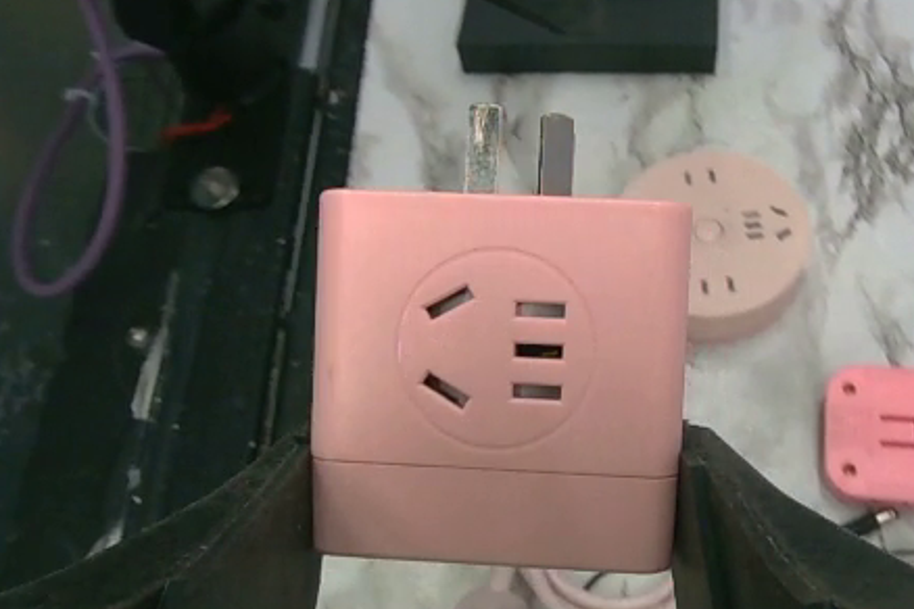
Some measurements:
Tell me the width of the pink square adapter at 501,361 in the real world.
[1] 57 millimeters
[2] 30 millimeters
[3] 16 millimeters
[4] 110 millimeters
[1]
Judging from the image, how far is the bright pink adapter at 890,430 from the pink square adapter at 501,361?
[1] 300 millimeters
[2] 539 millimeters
[1]
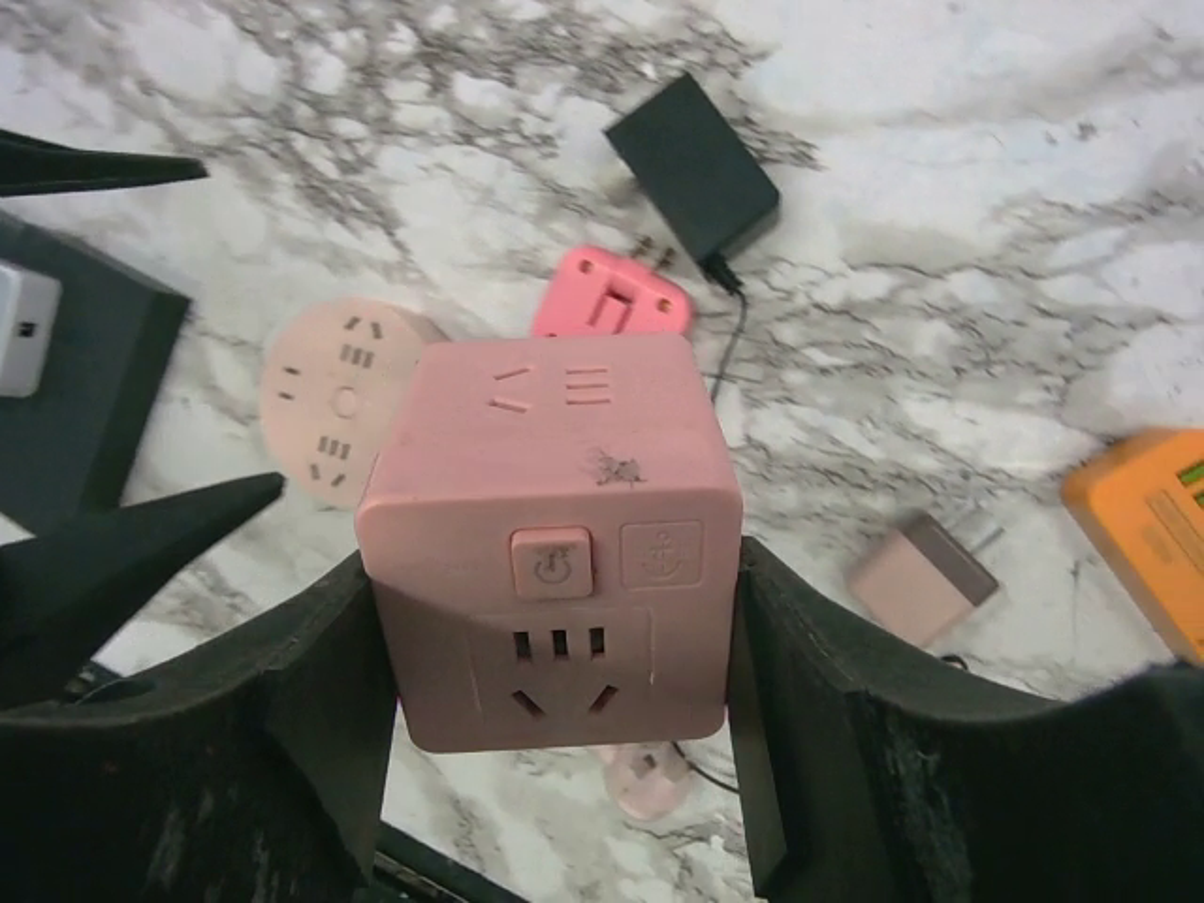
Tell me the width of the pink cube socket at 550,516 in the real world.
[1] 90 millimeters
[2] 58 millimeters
[2]
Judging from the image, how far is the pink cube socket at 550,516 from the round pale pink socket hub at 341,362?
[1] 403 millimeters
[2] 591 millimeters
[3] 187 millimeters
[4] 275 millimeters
[4]
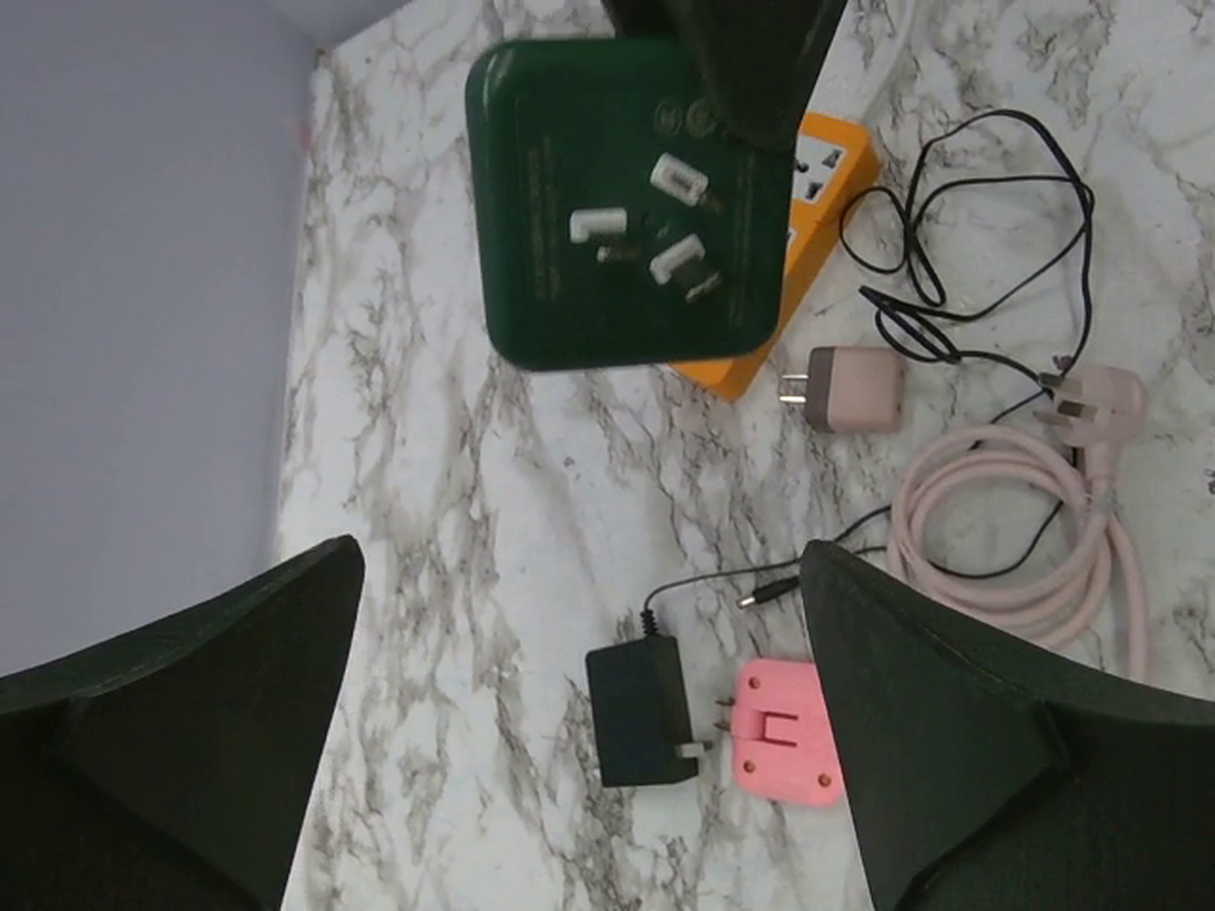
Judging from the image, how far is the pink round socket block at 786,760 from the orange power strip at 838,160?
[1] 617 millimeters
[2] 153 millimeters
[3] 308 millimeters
[3]
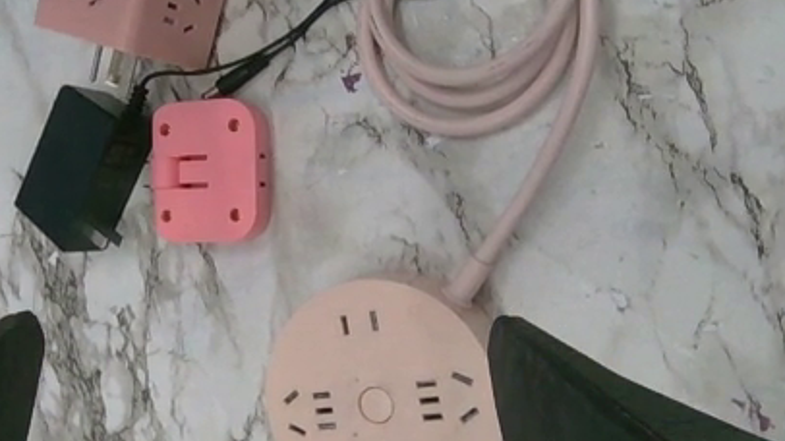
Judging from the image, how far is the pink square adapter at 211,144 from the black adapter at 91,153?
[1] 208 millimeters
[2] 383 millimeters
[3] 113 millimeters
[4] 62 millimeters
[4]
